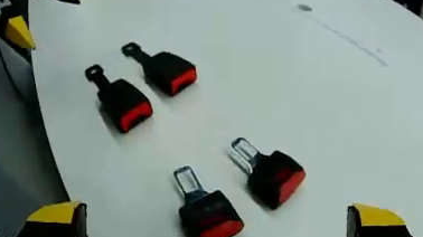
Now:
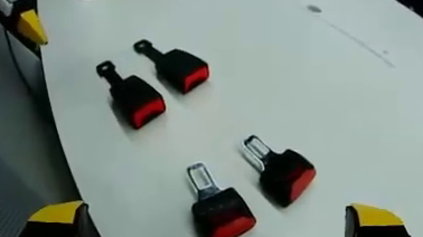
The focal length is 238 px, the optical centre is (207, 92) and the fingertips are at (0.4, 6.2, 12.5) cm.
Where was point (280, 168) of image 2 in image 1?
[268, 170]
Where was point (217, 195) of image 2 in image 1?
[204, 198]
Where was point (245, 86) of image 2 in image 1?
[234, 88]
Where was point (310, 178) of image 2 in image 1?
[299, 180]
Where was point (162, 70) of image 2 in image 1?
[150, 73]
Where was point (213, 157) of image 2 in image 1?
[200, 159]
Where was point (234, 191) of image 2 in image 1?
[221, 194]
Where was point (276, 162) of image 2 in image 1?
[265, 164]
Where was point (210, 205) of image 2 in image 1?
[197, 208]
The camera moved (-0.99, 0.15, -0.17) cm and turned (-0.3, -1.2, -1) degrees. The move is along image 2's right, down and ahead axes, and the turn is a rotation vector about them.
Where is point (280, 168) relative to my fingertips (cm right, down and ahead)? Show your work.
Same point in image 1: (268, 170)
Lens distortion: small
Corrected for the turn = (268, 170) rotated by (0.3, 1.2, 1) degrees = (272, 170)
Shift in x = 272 - 280 = -8 px, too small to triangulate
Estimated depth ~ 23.0 cm
Right of the camera ~ 7.5 cm
Down from the camera ~ 7.9 cm
Offset = (right, down, depth) - fingertips = (7.5, 7.9, 23.0) - (0.4, 6.2, 12.5) = (7.1, 1.7, 10.5) cm
Between the fingers? no
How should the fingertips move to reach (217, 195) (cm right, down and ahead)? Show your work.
Same point in image 1: (204, 198)
Lens distortion: too large to triangulate
Estimated depth ~ 21.3 cm
Right of the camera ~ 0.9 cm
Down from the camera ~ 9.8 cm
Offset = (right, down, depth) - fingertips = (0.9, 9.8, 21.3) - (0.4, 6.2, 12.5) = (0.5, 3.6, 8.8) cm
Between the fingers? no
